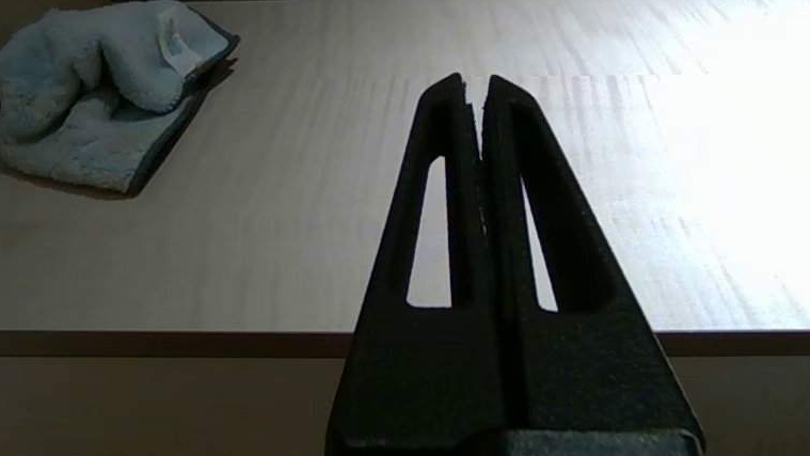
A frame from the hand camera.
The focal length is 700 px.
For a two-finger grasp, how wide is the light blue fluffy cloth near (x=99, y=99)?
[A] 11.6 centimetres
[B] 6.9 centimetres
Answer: [A]
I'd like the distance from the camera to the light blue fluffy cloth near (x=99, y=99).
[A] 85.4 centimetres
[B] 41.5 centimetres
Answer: [B]
